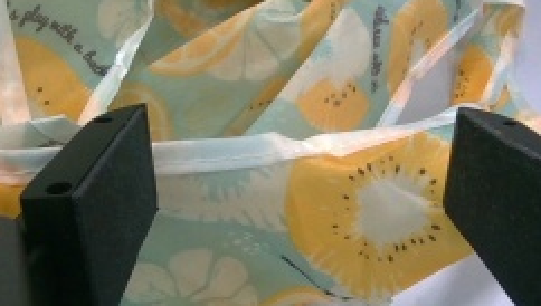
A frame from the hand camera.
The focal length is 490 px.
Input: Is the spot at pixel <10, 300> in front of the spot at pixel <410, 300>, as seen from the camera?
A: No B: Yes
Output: B
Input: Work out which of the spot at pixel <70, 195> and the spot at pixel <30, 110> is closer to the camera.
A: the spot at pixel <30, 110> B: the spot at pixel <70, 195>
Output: B
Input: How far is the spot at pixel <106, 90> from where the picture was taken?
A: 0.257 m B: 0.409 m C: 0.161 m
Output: C
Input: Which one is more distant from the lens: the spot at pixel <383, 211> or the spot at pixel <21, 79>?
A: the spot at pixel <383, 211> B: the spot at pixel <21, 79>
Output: B
